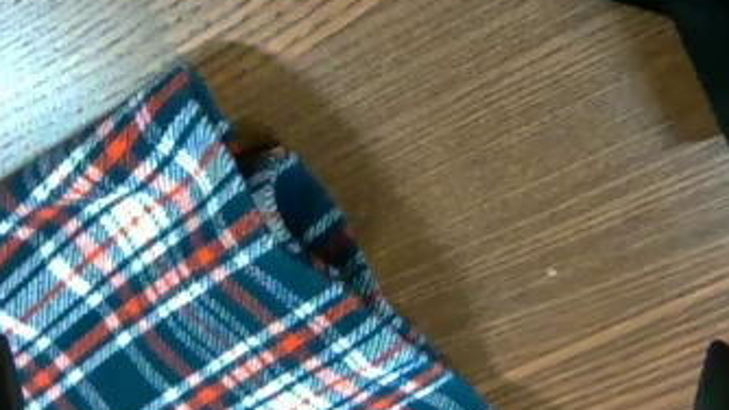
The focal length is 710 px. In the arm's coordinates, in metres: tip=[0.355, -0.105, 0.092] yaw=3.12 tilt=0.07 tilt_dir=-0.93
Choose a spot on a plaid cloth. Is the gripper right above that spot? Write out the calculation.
Plaid cloth: pixel (234, 380)
Going straight down, the gripper lands at: (395, 104)
Gap right in the image ≈ -0.046 m
Gap up in the image ≈ -0.081 m
Image right, in the arm's axes = (cos(yaw), sin(yaw)) = (cos(3.12), sin(3.12)) = (-1.000, 0.022)
Image up, in the arm's axes = (-sin(yaw), cos(yaw)) = (-0.022, -1.000)
Move = gap right × image right + gap up × image up = -0.046 × (-1.000, 0.022) + (-0.081) × (-0.022, -1.000) = (0.048, 0.080) m
New position = tip + move = (0.355, -0.105) + (0.048, 0.080) = (0.403, -0.025) m
Distance to move = √(0.048² + 0.080²) = 0.093 m
Lined up (within 0.02 m)? 0.093 ≥ 0.02, so no
